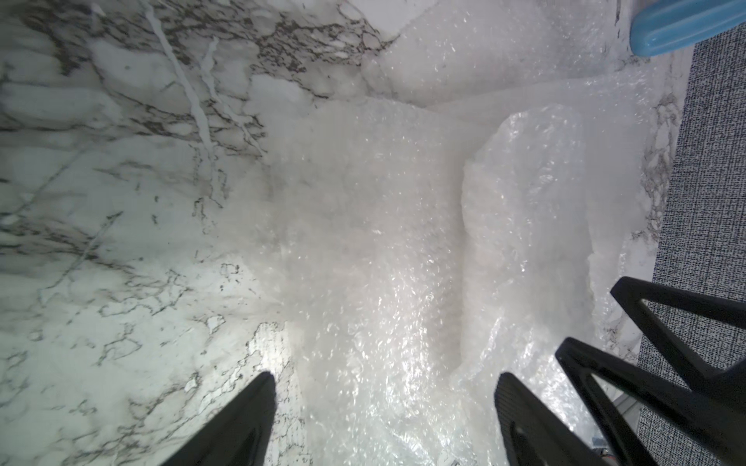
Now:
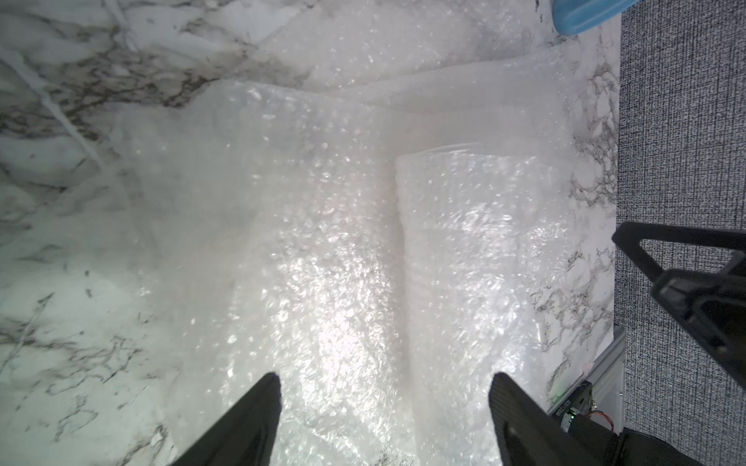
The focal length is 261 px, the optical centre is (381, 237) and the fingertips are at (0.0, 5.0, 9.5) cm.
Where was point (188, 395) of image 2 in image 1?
[224, 348]
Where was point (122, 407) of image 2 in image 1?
[165, 344]
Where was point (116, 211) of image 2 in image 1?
[193, 141]
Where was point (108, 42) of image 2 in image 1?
out of view
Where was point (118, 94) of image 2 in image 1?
[216, 23]
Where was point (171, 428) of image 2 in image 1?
[206, 377]
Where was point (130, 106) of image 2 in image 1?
[224, 37]
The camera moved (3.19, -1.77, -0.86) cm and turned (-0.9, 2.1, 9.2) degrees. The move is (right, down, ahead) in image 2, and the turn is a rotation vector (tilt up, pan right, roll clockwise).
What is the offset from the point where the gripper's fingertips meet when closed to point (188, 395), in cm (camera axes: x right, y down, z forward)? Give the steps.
In image 1: (224, 348)
Lens distortion: small
Without the rotation = (224, 348) rotated by (0.9, -2.1, -9.2) degrees = (232, 370)
Shift in x = 232 − 188 = 44 px
Pixels from centre = 232 − 381 = -149 px
Depth = (focal length × move right − pixels from centre × move ahead) / shift = (261 × 3.19 − (-149) × (-0.86)) / 44 = (832.59 − 128.14) / 44 = 704.45 / 44 = 16.0 cm
Right of the camera ≈ -11.9 cm
Down from the camera ≈ 9.1 cm
From the fingertips = (right, down, depth) − fingertips = (-11.9, 9.1, 16.0) − (0.0, 5.0, 9.5) = (-11.9, 4.1, 6.5) cm
Would closing now pinch that exact spot? no
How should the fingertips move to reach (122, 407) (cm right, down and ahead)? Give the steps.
In image 1: (165, 344)
Lens distortion: small
Without the rotation = (165, 344) rotated by (0.9, -2.1, -9.2) degrees = (170, 377)
Shift in x = 170 − 122 = 48 px
Pixels from centre = 170 − 381 = -211 px
Depth = (focal length × move right − pixels from centre × move ahead) / shift = (261 × 3.19 − (-211) × (-0.86)) / 48 = (832.59 − 181.46) / 48 = 651.13 / 48 = 13.6 cm
Right of the camera ≈ -13.6 cm
Down from the camera ≈ 8.3 cm
From the fingertips = (right, down, depth) − fingertips = (-13.6, 8.3, 13.6) − (0.0, 5.0, 9.5) = (-13.6, 3.3, 4.1) cm
Would closing now pinch that exact spot? no
